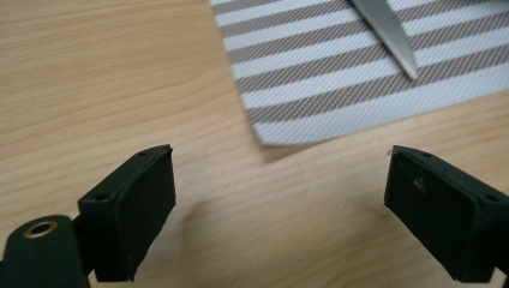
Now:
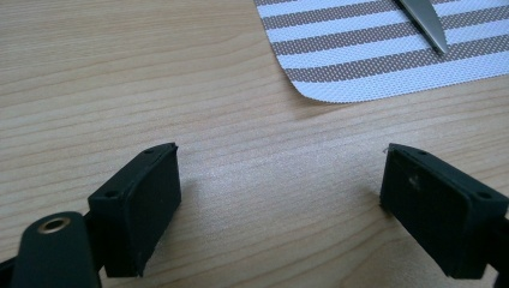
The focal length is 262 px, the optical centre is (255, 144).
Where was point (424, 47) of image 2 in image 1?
[393, 72]
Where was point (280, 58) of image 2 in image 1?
[243, 96]
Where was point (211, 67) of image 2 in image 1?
[175, 111]
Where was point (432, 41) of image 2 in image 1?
[402, 65]
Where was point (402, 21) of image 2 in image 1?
[371, 44]
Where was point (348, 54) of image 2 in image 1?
[314, 87]
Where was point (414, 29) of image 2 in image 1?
[383, 52]
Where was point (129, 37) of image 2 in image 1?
[94, 84]
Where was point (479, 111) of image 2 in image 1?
[449, 141]
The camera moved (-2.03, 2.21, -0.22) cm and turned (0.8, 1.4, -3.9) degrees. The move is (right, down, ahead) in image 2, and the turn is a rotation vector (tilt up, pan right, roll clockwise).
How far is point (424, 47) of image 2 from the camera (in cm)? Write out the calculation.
Same point in image 1: (393, 72)
Lens distortion: small
Corrected for the turn = (393, 72) rotated by (-0.8, -1.4, 3.9) degrees = (389, 86)
Shift in y = 86 - 47 = 39 px
Pixels from centre = 86 - 144 = -58 px
Depth = (focal length * move down - pixels from centre * move ahead) / shift = (262 * 2.21 - (-58) * (-0.22)) / 39 = (579.02 - 12.76) / 39 = 566.26 / 39 = 14.5 cm
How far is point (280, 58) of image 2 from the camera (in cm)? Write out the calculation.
Same point in image 1: (243, 96)
Lens distortion: small
Corrected for the turn = (243, 96) rotated by (-0.8, -1.4, 3.9) degrees = (240, 99)
Shift in y = 99 - 58 = 41 px
Pixels from centre = 99 - 144 = -45 px
Depth = (focal length * move down - pixels from centre * move ahead) / shift = (262 * 2.21 - (-45) * (-0.22)) / 41 = (579.02 - 9.9) / 41 = 569.12 / 41 = 13.9 cm
